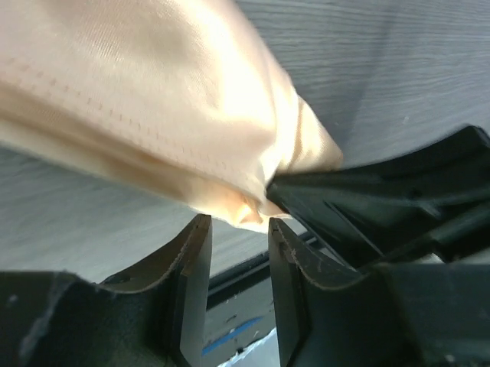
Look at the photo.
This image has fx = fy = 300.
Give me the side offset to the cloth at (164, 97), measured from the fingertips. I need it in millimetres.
26 millimetres to the left
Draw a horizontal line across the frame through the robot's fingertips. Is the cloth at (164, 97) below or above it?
above
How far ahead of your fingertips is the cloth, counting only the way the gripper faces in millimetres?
approx. 14 millimetres
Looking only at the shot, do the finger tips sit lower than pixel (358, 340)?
no
